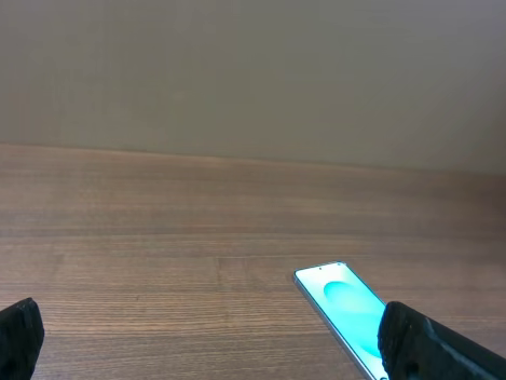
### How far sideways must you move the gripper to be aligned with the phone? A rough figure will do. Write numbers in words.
Right by one hundred twenty-seven millimetres

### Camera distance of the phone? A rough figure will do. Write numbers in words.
Three hundred forty-seven millimetres

